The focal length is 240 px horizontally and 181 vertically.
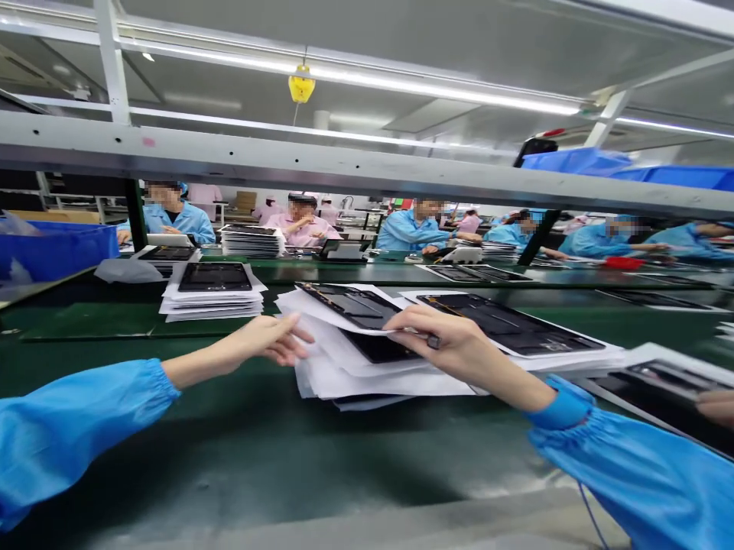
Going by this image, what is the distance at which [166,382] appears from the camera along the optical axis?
0.179 metres

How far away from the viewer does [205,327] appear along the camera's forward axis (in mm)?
430

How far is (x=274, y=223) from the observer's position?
138.0 cm

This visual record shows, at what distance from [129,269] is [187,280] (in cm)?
19.2

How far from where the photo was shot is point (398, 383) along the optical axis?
0.333 m

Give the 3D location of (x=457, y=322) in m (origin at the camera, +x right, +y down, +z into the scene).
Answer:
(0.080, 0.060, 0.278)

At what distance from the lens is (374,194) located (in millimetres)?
1149

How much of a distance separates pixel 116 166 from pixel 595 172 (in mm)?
1306

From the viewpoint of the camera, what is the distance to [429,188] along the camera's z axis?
179.2 centimetres

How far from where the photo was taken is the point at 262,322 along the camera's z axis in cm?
27.6

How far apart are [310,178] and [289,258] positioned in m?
0.682

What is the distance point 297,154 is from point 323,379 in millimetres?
419

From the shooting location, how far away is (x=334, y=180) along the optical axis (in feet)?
5.005

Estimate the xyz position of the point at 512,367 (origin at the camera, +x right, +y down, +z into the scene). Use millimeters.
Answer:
(118, 107, 269)

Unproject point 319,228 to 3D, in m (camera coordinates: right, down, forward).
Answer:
(-0.304, -0.393, 1.528)

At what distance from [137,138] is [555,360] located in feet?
2.385

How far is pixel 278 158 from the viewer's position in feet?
1.117
